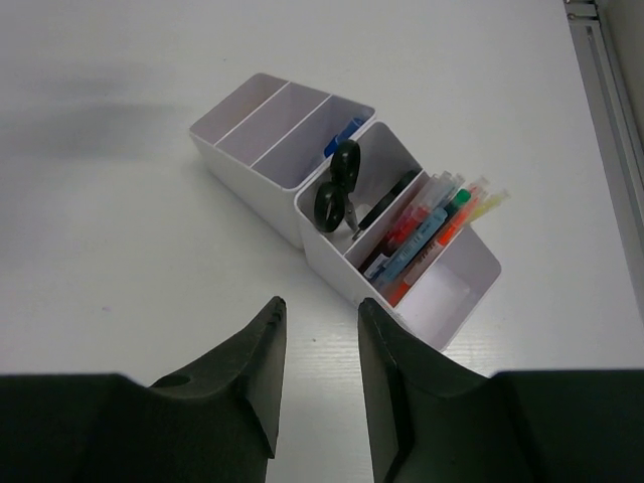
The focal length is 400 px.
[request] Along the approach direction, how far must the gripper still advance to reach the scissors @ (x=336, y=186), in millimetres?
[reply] 115 mm.
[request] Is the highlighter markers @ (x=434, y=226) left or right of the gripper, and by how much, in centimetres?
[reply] Right by 8.1 cm.
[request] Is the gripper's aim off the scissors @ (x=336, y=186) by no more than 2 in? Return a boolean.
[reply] True
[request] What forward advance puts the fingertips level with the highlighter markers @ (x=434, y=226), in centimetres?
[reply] 11.8 cm.
